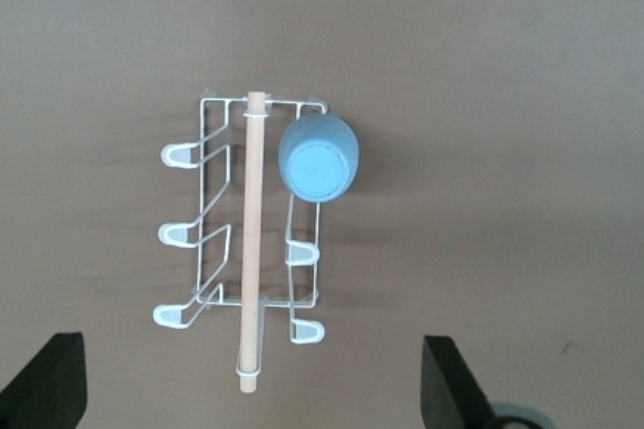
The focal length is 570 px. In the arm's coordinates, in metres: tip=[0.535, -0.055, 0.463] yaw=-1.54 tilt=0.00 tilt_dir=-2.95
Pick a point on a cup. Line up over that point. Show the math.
Cup: pixel (317, 158)
Where the gripper would land: (280, 171)
Offset right in the image ≈ 0.034 m
Offset up in the image ≈ 0.030 m
Image right, in the arm's axes = (cos(yaw), sin(yaw)) = (cos(-1.54), sin(-1.54)) = (0.031, -1.000)
Image up, in the arm's axes = (-sin(yaw), cos(yaw)) = (1.000, 0.031)
Move = offset right * image right + offset up * image up = 0.034 * (0.031, -1.000) + 0.030 * (1.000, 0.031) = (0.031, -0.033) m
Target = tip + move = (0.535, -0.055) + (0.031, -0.033) = (0.566, -0.088) m
Distance to move = sqrt(0.031^2 + (-0.033)^2) = 0.045 m
Lined up before moving (within 0.02 m)? 0.045 >= 0.02, so no
